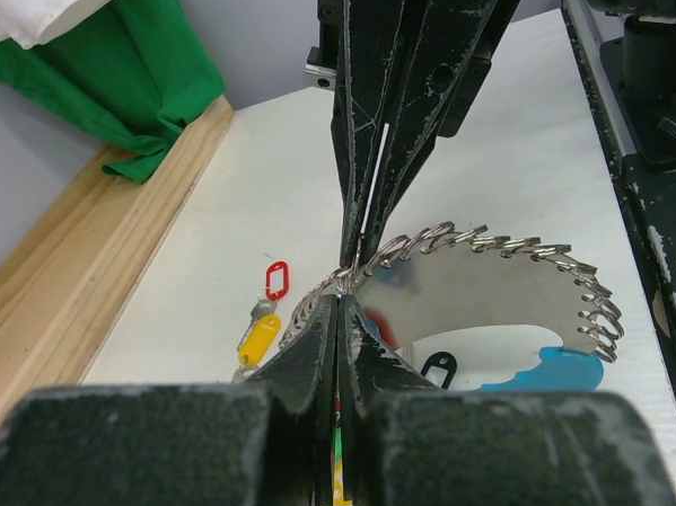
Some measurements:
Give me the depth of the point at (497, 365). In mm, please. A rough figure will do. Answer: Approximately 272mm
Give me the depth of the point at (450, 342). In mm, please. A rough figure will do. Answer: Approximately 296mm
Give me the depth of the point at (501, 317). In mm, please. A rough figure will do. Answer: Approximately 175mm
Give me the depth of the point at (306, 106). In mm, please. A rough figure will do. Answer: Approximately 656mm
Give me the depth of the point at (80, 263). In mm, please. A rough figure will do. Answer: Approximately 600mm
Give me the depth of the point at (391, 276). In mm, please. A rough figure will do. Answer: Approximately 168mm
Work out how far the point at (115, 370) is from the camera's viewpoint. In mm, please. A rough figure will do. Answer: Approximately 424mm
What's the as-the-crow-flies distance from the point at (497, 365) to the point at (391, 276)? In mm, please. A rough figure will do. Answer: Approximately 144mm
